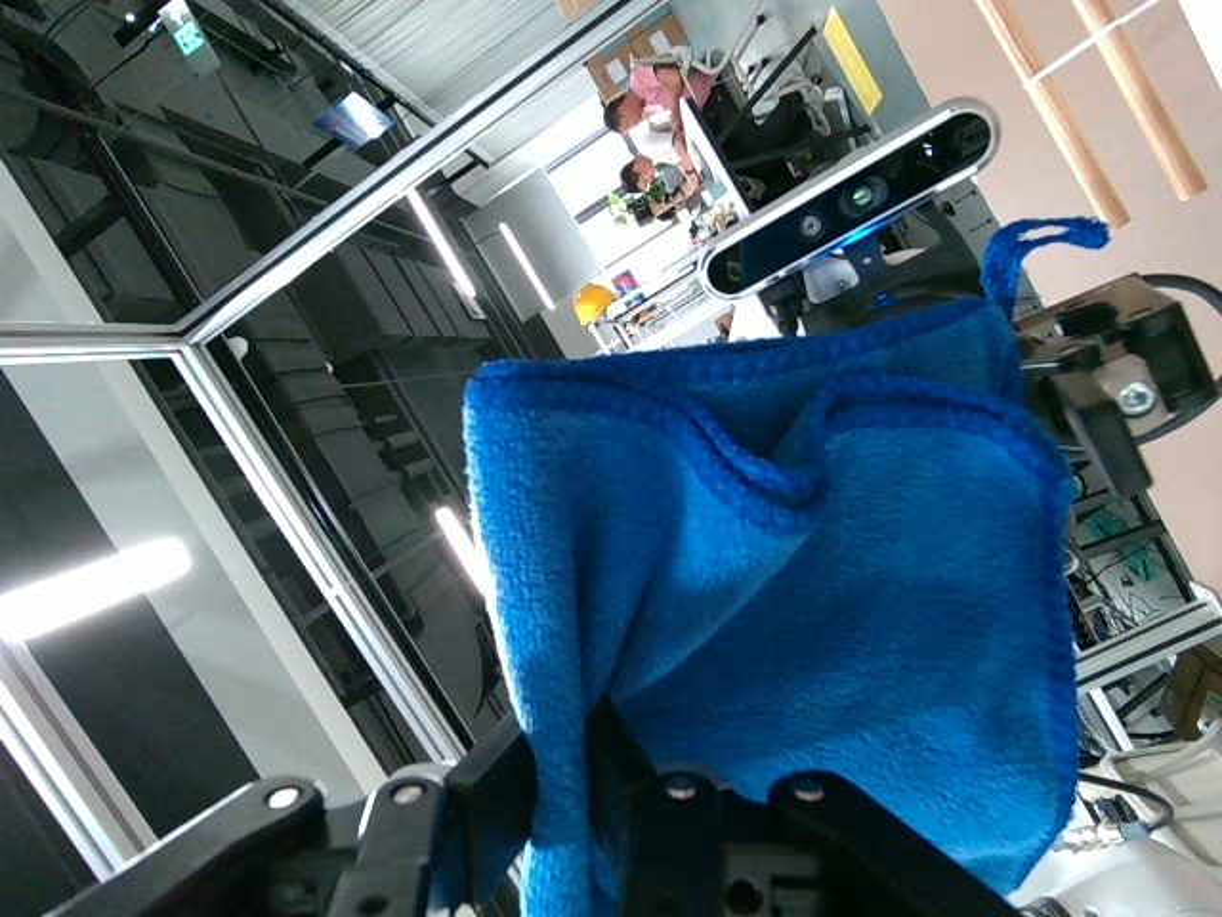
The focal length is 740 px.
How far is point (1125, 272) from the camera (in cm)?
73.3
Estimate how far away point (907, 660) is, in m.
0.142
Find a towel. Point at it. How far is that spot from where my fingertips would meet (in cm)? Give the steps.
Where the fingertips would meet: pixel (567, 730), depth: about 16.4 cm
Towel: pixel (783, 545), depth: about 13.0 cm
Forward = object depth - fingertip depth = 13.0 - 16.4 = -3.4 cm
Right of the fingertips: about 4.0 cm
Down from the fingertips: about -4.5 cm
Straight-line distance = sqrt(forward^2 + right^2 + down^2) = sqrt((-3.4)^2 + 4.0^2 + (-4.5)^2) = 6.9 cm
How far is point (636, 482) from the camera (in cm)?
13.1
